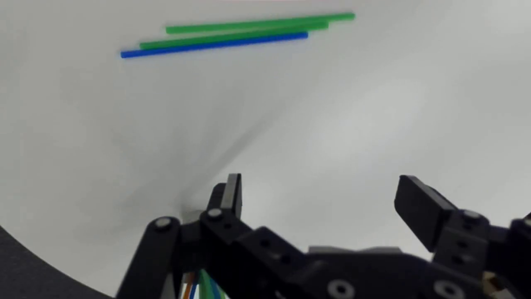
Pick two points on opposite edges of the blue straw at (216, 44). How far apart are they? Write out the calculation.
Real span ~ 25.1 cm
Endpoints: (120, 55), (307, 35)
Span in the image = sqrt((307 - 120)**2 + (55 - 35)**2) = 188 px
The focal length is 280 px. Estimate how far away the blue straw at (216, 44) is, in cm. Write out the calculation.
Depth = focal length * real span / span in the image = 280 * 25.1 / 188 = 37.4 cm
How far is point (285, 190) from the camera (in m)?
0.550
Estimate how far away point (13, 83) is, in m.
0.373
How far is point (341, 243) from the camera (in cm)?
67.2
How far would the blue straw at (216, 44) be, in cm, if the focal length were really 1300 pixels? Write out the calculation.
Depth = focal length * real span / span in the image = 1300 * 25.1 / 188 = 173.6 cm
